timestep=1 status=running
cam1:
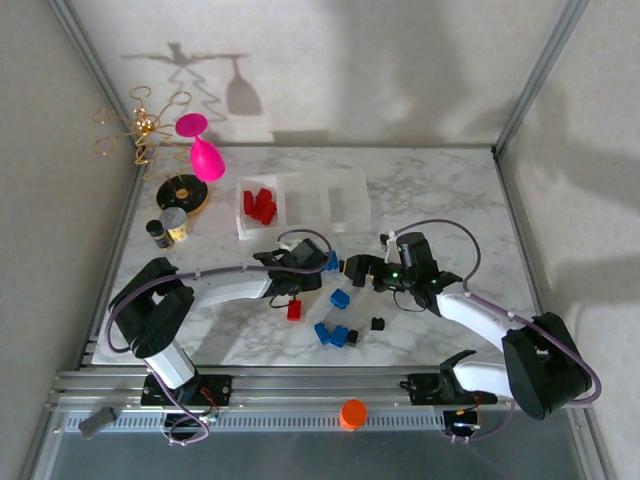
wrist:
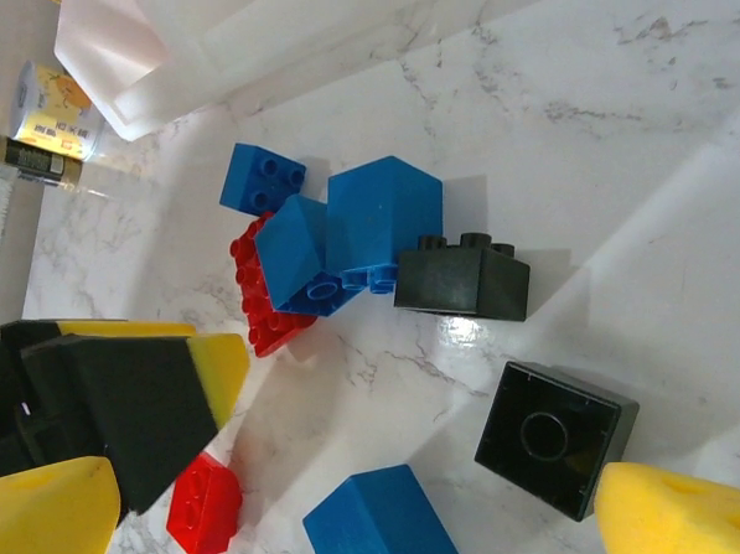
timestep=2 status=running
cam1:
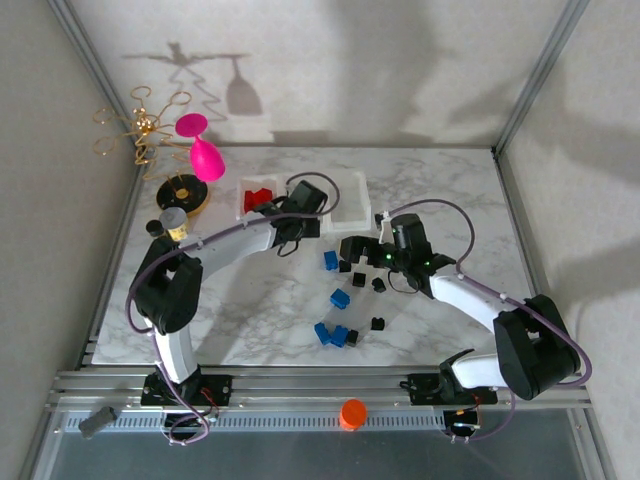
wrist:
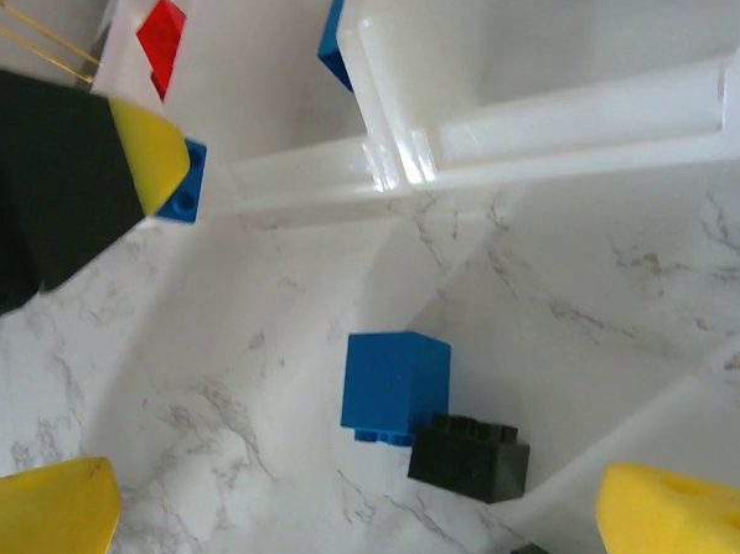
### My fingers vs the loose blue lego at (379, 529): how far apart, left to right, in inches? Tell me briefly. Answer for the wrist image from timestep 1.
Roughly 0.3 inches right for the loose blue lego at (379, 529).

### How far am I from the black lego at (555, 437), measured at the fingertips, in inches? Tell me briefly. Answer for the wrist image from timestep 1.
About 2.5 inches straight-line.

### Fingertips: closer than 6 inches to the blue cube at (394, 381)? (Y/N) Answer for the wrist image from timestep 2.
Y

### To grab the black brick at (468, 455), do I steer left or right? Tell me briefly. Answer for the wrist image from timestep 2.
Looks like right.

